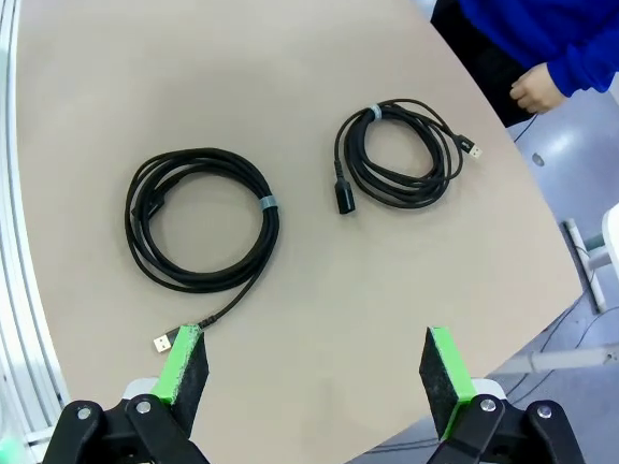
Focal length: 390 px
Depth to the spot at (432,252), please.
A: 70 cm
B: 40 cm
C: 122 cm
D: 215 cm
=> B: 40 cm
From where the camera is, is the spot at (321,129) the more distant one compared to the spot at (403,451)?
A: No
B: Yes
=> A: No
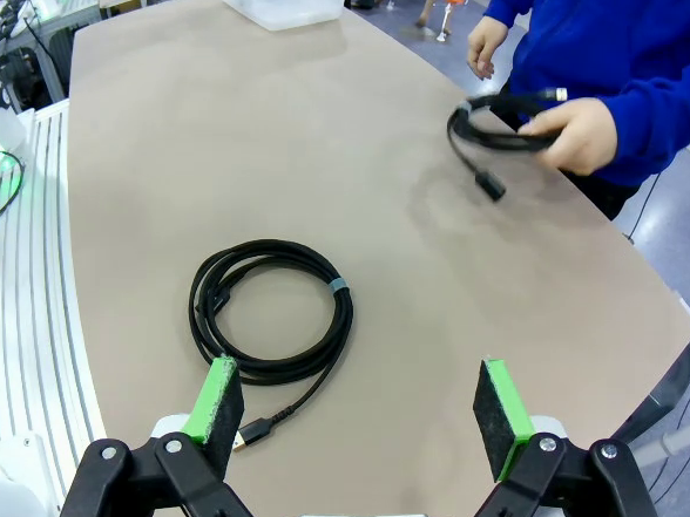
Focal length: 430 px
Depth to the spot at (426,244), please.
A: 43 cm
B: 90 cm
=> A: 43 cm
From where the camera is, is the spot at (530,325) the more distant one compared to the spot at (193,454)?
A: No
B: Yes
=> B: Yes
